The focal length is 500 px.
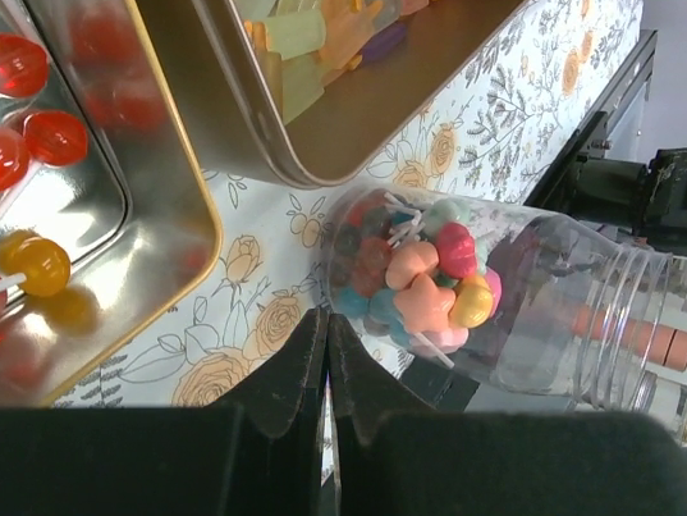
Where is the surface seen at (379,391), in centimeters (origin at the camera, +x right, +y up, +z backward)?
(0.6, -2.3, -8.6)

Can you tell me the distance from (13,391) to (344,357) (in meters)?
0.07

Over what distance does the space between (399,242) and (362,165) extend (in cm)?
7.3

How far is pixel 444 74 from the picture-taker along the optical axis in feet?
0.56

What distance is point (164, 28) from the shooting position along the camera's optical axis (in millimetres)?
113

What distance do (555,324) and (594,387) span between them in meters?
0.03

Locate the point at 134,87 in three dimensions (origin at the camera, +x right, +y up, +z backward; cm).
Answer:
(-4.5, 3.7, -10.7)

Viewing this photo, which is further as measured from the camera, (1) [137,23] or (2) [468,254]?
(2) [468,254]

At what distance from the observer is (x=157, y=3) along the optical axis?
0.352 feet

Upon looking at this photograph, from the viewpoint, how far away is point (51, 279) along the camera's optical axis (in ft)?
0.41

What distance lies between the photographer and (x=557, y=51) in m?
0.40

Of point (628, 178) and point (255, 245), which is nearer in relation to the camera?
point (255, 245)

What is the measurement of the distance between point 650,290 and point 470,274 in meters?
0.06

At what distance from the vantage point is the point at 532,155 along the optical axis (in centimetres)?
41.3

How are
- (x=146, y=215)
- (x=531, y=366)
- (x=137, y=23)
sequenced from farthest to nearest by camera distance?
1. (x=531, y=366)
2. (x=146, y=215)
3. (x=137, y=23)

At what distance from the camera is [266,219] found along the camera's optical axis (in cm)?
20.0

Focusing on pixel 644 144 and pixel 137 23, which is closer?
pixel 137 23

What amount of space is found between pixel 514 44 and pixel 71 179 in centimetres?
30.3

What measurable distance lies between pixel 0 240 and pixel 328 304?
14.6 centimetres

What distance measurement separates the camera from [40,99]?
4.92 inches

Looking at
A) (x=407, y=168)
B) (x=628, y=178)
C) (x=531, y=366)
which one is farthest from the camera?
(x=628, y=178)

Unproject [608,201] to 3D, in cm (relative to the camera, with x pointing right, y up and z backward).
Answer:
(24.6, 5.2, -46.9)

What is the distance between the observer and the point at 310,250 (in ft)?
0.74
